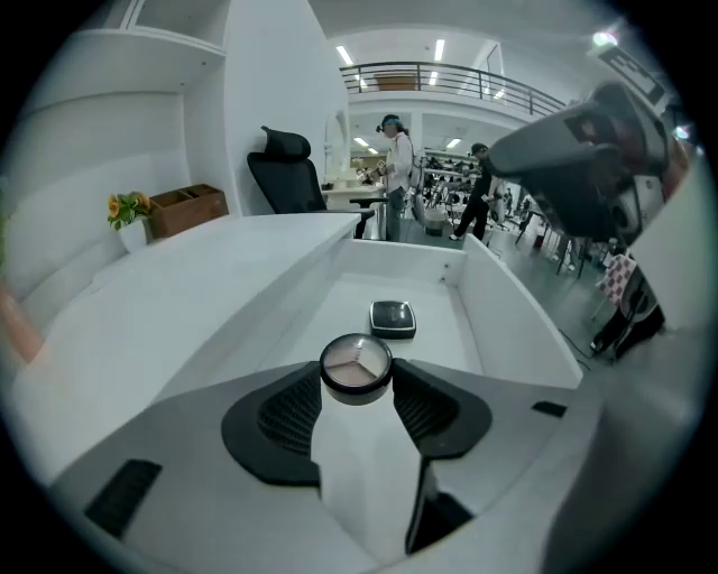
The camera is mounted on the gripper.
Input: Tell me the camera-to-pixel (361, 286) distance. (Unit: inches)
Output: about 13.5 inches
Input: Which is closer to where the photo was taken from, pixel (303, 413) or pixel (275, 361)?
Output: pixel (303, 413)
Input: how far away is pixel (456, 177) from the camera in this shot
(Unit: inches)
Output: about 124.1 inches
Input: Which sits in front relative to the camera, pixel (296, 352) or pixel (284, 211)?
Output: pixel (296, 352)
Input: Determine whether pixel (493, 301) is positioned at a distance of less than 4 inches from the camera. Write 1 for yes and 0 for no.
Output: 0
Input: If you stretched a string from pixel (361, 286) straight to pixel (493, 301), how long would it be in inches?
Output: about 9.1 inches
